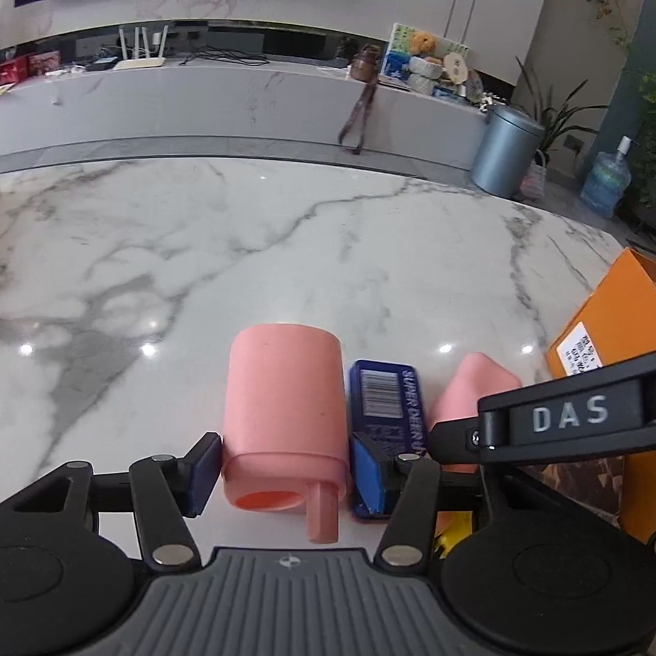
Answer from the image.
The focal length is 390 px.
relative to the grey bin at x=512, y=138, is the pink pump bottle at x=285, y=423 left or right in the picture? Left
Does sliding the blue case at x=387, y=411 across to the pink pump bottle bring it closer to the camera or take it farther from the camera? Closer
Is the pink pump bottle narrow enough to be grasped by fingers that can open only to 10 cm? Yes
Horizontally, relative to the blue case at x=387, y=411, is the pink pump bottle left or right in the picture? Left
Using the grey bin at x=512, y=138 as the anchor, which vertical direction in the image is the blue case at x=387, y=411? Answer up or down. Down
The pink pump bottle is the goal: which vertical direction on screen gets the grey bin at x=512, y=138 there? Down
